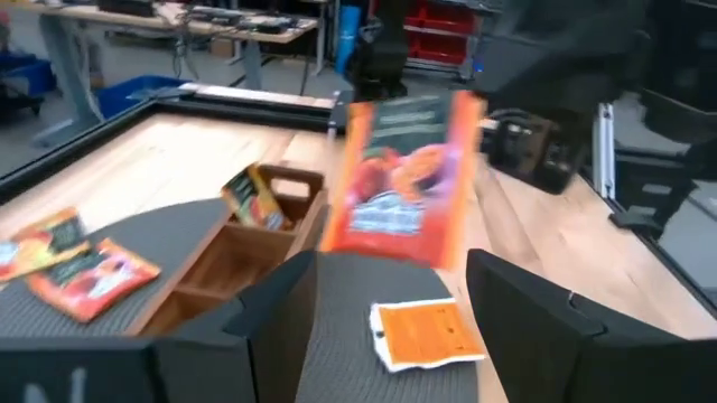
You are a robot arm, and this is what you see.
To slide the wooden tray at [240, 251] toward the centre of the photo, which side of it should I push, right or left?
Left.
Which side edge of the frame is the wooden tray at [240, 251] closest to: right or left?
Left.
